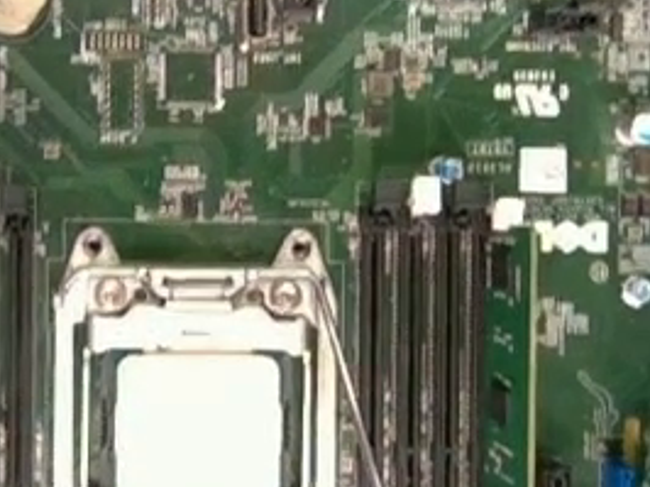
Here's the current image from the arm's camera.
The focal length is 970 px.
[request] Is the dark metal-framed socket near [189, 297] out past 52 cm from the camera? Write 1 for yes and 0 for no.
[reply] 0
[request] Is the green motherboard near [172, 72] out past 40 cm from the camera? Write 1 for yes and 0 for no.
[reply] 0
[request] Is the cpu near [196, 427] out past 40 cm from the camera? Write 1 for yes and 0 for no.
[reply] 0
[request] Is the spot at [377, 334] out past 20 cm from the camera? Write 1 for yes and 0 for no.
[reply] 1
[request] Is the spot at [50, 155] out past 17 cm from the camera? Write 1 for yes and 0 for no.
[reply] 1
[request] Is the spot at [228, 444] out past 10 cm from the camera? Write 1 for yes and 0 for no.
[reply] 1
